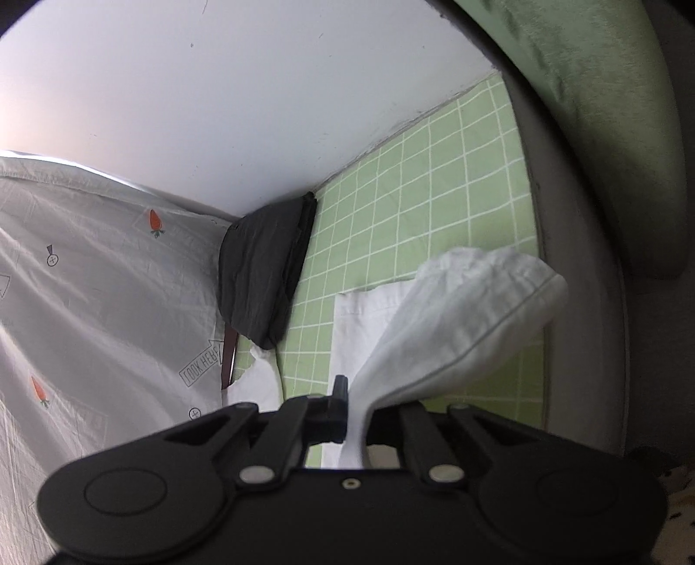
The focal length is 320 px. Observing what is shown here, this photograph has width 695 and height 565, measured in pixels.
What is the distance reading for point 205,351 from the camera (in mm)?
659

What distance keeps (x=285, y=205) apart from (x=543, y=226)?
42.4 centimetres

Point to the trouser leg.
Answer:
(456, 321)

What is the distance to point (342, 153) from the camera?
455 millimetres

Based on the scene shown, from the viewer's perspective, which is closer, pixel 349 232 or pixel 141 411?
pixel 349 232

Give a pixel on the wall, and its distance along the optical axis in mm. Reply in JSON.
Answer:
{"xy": [243, 100], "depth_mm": 350}

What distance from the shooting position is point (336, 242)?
445mm

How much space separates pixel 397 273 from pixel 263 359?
12.60 inches

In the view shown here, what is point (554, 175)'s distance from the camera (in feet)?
0.867

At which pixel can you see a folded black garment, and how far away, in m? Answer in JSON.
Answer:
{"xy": [260, 270], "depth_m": 0.531}

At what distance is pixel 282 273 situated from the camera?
1.651 feet

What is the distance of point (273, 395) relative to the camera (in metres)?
0.487

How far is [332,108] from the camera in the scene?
0.363 meters

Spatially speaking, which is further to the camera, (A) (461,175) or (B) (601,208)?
(B) (601,208)

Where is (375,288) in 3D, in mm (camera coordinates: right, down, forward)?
(20, -14, 346)

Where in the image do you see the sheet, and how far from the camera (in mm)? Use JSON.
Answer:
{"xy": [434, 183], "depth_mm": 308}

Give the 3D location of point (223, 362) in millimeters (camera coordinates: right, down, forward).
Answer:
(-305, 138, 692)

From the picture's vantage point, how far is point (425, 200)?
0.314m

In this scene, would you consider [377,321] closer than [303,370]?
Yes

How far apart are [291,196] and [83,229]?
1.519 ft

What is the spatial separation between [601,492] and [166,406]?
0.751 meters
